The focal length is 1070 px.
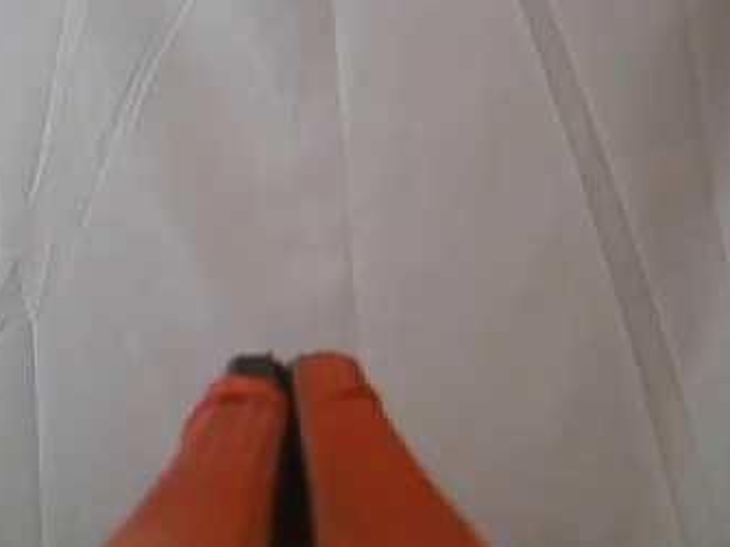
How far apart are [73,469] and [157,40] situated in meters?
0.324

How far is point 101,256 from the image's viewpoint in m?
0.794

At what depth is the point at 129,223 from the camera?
0.792 meters

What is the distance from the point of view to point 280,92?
780mm

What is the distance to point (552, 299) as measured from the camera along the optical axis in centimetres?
78.4

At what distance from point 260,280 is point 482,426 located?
0.189 m

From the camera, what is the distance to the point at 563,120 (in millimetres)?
775

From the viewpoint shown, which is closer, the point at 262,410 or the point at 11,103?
the point at 262,410

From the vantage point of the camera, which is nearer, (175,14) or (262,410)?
(262,410)

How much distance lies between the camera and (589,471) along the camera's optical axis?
79.1 cm

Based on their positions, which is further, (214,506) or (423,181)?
(423,181)

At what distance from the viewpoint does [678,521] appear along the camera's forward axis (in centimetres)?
79.2

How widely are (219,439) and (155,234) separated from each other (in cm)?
71.1

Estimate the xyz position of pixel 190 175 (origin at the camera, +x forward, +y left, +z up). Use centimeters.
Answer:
(78.7, 12.9, 7.2)

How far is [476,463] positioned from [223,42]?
355 millimetres

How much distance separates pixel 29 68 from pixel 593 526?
52.7cm

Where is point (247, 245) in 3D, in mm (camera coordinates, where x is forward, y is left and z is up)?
(788, 86, 21)

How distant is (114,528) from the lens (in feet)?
2.634

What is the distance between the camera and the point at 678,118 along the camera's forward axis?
0.774 meters

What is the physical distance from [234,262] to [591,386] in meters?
0.270

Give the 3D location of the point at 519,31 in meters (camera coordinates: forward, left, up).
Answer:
(0.771, -0.112, 0.175)
